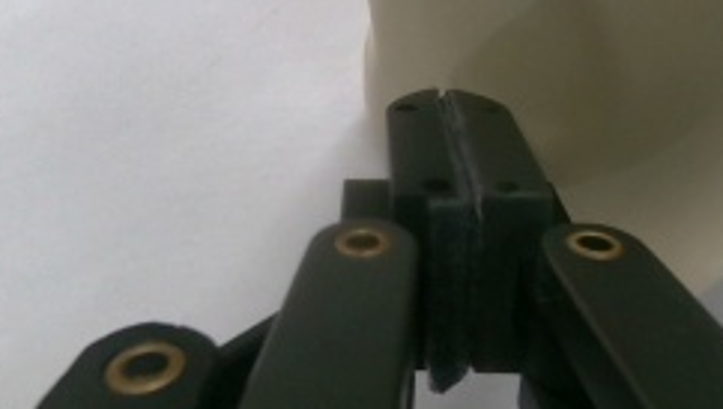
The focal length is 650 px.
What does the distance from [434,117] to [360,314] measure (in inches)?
1.88

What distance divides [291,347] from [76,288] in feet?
0.276

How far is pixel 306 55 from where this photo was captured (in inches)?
6.39

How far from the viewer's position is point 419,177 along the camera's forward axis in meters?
0.091

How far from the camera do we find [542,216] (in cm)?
8.6

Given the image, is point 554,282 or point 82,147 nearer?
point 554,282

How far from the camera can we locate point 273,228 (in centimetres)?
14.0

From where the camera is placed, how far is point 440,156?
9.6cm

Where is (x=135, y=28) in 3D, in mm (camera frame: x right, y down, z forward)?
(-56, -44, 165)

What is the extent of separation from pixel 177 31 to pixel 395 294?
118mm

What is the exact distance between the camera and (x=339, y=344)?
0.065 meters

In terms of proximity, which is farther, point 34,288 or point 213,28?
point 213,28

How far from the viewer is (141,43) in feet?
0.534

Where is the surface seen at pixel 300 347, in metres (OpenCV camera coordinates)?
(-0.006, 0.014, 0.065)

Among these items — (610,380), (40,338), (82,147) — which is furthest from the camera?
(82,147)

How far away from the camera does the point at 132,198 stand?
14.2cm

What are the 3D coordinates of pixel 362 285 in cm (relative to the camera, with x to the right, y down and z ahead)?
(0.0, 0.9, 7.4)

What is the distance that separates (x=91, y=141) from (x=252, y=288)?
0.052 metres

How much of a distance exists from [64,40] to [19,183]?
0.133ft

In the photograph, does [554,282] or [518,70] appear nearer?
[554,282]

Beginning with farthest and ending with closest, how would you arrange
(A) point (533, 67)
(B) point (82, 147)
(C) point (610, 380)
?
(B) point (82, 147)
(A) point (533, 67)
(C) point (610, 380)

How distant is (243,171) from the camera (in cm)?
14.6
